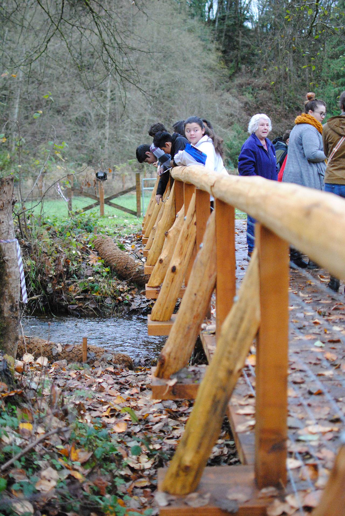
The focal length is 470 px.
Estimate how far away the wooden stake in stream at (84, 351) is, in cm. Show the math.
Opposite edges: (84, 337), (84, 362)
True size ≈ 27.6 cm
Apparent size = 362 - 337 = 25 px
Distance from the camera = focal length × true size / apparent size = 470 × 27.6 / 25 = 518.9 cm
